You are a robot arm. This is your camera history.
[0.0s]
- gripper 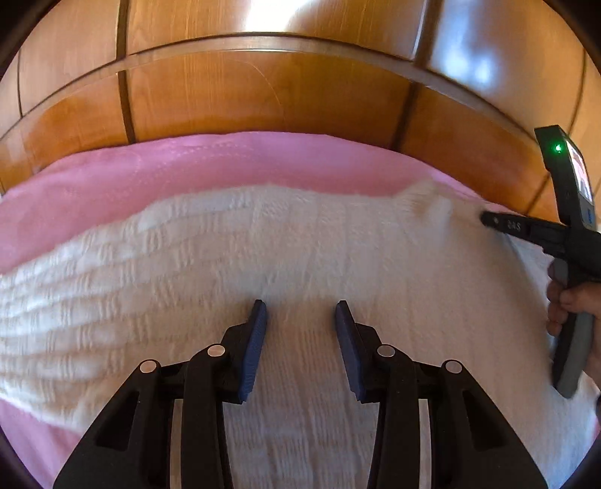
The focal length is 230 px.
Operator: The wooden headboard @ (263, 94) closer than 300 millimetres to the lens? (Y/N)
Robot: Y
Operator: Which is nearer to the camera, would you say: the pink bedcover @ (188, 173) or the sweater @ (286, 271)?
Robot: the sweater
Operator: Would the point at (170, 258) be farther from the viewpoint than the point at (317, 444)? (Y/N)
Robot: Y
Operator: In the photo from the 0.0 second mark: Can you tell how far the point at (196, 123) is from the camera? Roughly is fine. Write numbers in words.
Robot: two hundred fifty millimetres
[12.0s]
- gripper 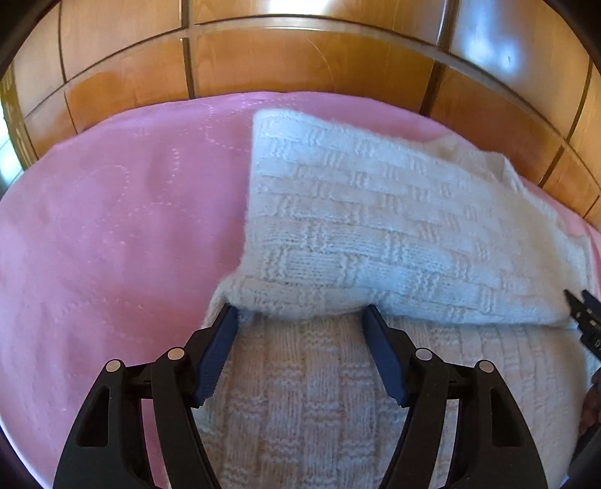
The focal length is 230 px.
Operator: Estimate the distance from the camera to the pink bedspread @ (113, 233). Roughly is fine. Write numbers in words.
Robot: one hundred twenty-nine millimetres
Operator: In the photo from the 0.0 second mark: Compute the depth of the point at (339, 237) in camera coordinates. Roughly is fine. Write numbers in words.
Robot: one hundred fifty-one millimetres
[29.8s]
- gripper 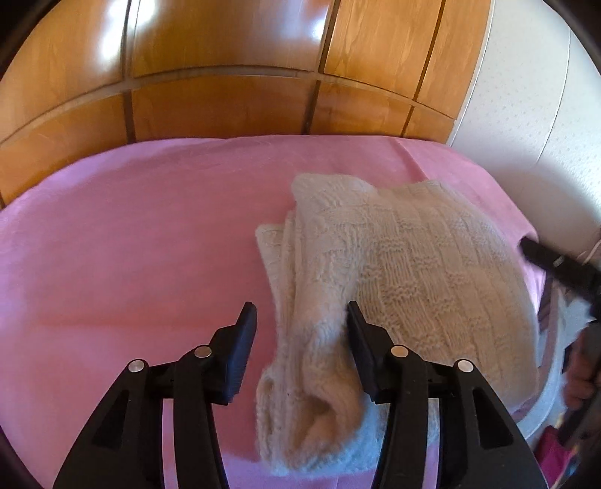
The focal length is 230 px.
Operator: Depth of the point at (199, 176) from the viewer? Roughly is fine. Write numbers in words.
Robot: two hundred seventy-three millimetres
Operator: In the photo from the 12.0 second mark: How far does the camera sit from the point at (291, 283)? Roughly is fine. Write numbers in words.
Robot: one hundred three millimetres
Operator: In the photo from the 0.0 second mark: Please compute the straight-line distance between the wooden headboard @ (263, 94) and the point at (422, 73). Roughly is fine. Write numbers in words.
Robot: one hundred ninety-nine millimetres
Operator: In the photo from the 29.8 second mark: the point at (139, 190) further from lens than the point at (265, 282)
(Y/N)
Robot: Y
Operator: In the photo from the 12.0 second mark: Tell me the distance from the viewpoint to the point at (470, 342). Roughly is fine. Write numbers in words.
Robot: ninety-five millimetres
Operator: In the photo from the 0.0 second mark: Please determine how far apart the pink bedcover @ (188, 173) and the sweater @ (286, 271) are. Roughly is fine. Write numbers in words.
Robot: one hundred twenty-six millimetres
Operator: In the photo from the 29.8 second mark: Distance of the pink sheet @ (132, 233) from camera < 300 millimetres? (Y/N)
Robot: Y
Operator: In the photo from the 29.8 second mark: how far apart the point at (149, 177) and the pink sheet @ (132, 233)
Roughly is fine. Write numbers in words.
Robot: one hundred fifteen millimetres
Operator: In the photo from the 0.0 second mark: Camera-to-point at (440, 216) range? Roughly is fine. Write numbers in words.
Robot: one hundred eighty-six millimetres
